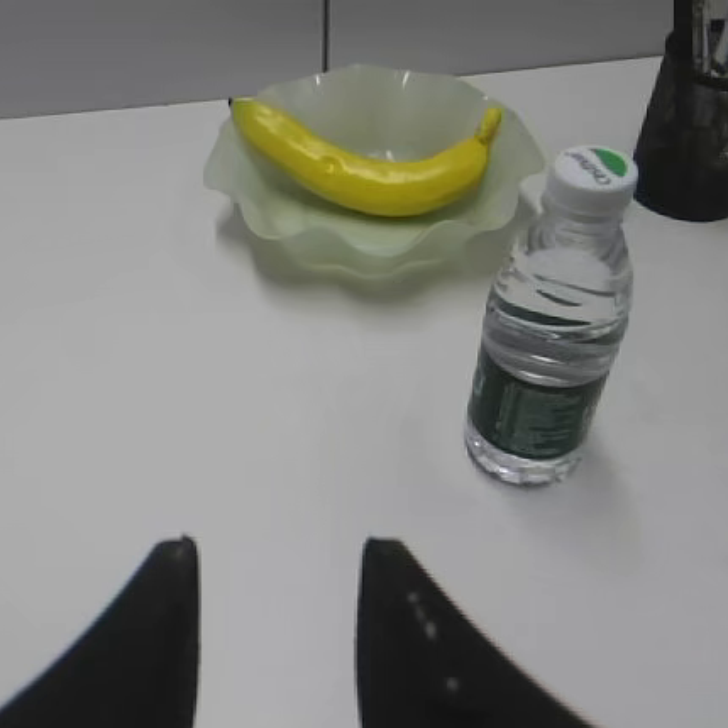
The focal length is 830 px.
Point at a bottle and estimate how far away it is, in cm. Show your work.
Pixel: (556, 314)
Endpoints: (489, 292), (621, 336)
Span in the image = sqrt((621 - 489)^2 + (336 - 292)^2) = 139 px
Real span ≈ 5.6 cm
Depth = focal length * real span / span in the image = 830 * 5.6 / 139 = 33.4 cm
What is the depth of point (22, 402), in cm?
48.0
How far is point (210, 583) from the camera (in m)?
0.39
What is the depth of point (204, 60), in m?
0.68
